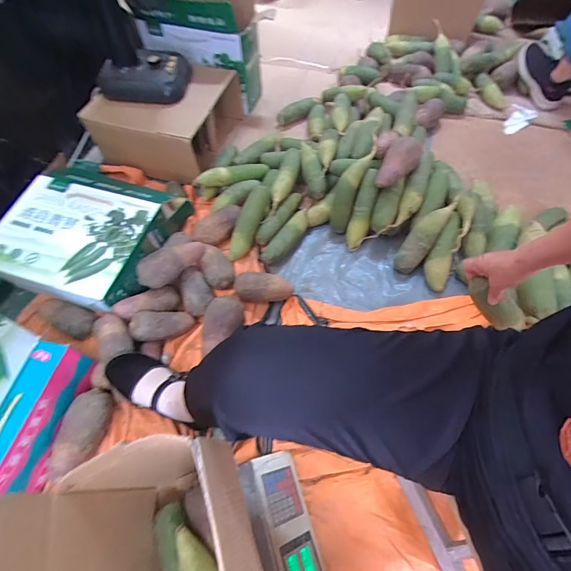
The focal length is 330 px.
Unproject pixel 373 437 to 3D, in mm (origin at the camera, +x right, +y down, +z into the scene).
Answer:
(90, 155, 333)

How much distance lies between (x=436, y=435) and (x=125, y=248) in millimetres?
706

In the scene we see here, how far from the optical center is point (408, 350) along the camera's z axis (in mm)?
363

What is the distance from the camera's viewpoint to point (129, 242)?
754 millimetres

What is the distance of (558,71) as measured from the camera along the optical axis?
1089 millimetres

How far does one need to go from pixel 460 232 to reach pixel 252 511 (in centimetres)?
75.2

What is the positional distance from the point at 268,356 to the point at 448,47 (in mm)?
1513

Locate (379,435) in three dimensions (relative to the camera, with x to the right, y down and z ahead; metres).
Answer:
(0.096, 0.153, 0.332)

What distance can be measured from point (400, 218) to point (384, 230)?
2.06 inches

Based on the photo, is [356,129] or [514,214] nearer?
[514,214]

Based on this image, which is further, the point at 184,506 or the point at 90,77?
the point at 90,77

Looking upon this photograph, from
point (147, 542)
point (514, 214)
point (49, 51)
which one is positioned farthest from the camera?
point (49, 51)

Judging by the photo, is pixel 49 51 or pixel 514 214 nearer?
pixel 514 214

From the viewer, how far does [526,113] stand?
1149mm

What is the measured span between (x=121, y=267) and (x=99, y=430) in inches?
13.17

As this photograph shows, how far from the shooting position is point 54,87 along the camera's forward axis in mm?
963

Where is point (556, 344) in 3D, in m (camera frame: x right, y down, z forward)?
(0.251, 0.055, 0.302)

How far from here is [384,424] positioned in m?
0.329

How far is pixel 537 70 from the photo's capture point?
118.0 centimetres

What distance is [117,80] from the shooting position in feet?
3.096

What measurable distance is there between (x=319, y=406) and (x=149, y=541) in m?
0.373

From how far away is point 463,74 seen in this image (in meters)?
1.233

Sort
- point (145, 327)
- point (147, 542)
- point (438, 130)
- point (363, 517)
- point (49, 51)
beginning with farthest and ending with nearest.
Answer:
point (438, 130) > point (49, 51) > point (145, 327) > point (363, 517) > point (147, 542)
